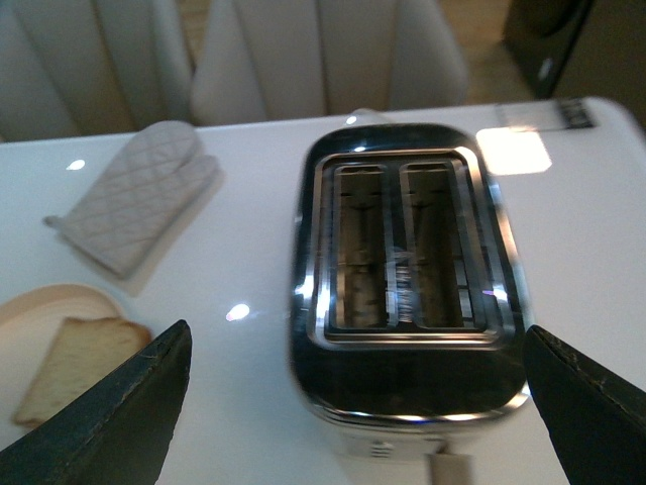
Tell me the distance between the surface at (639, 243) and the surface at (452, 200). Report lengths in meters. 0.333m.
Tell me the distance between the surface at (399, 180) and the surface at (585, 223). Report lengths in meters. 0.333m.
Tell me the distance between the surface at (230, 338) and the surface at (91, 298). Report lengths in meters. 0.177m.
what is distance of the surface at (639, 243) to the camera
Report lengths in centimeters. 48.3cm.
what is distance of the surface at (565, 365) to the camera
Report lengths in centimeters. 8.3cm.
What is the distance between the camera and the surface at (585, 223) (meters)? 0.505m.
